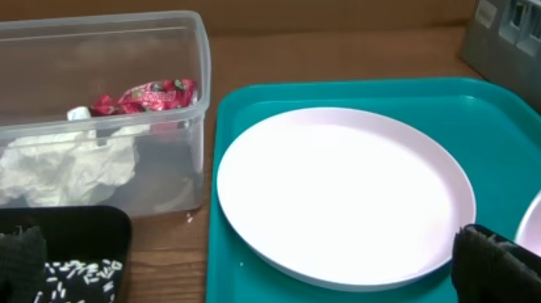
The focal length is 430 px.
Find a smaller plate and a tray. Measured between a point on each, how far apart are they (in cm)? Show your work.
Smaller plate: at (347, 194), depth ≈ 33.1 cm
Tray: at (510, 150), depth ≈ 37.8 cm
Difference in the image plane ≈ 15.9 cm
Depth difference = 37.8 − 33.1 = 4.7 cm
Distance = √(difference in the image plane² + depth difference²) = √(15.9² + 4.7²) = 16.6 cm
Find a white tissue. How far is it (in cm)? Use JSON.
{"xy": [55, 169], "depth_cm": 27.9}
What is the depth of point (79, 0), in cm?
59.5
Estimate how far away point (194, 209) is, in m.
0.332
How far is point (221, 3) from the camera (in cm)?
60.1
